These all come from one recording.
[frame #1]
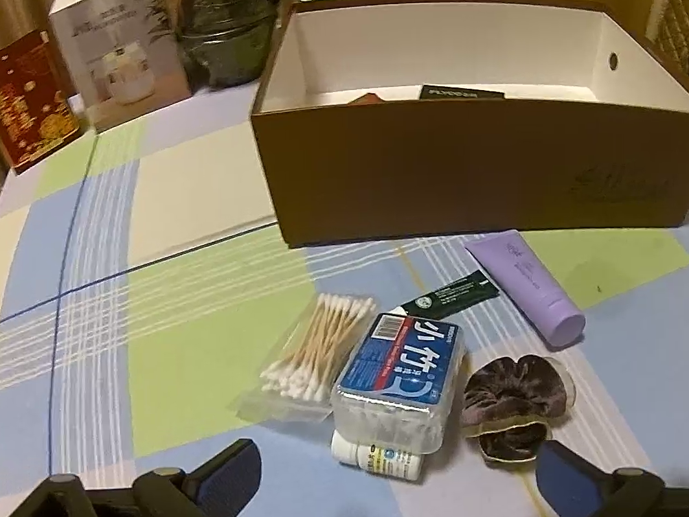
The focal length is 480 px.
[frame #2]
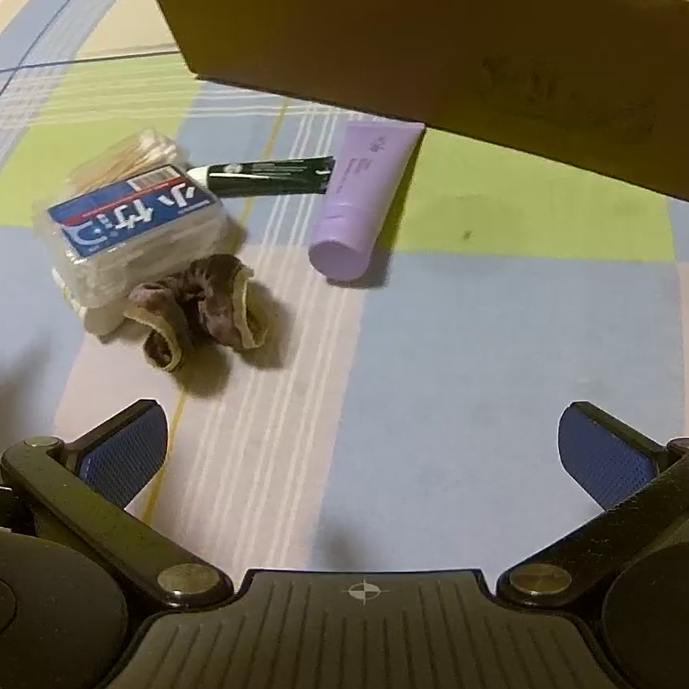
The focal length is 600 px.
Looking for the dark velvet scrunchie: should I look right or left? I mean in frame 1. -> right
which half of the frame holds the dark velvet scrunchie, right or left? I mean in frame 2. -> left
